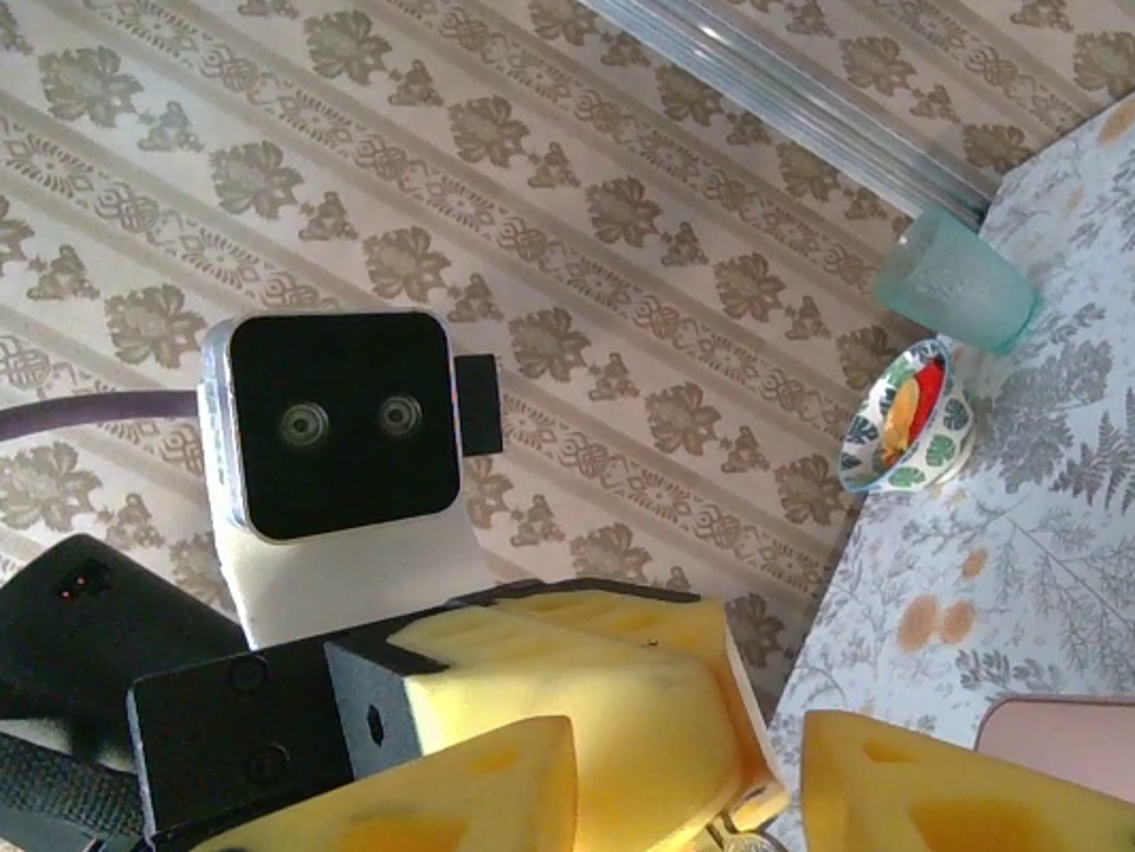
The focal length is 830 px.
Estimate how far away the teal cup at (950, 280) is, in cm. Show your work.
Physical span ≈ 11.1 cm
Opposite edges: (894, 245), (1025, 327)
Span in the image = √((1025 − 894)² + (327 − 245)²) = 155 px
Depth = focal length × physical span / span in the image = 830 × 11.1 / 155 = 59.4 cm
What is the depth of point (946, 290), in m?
0.567
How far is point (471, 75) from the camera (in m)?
0.729
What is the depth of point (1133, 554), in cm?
39.3
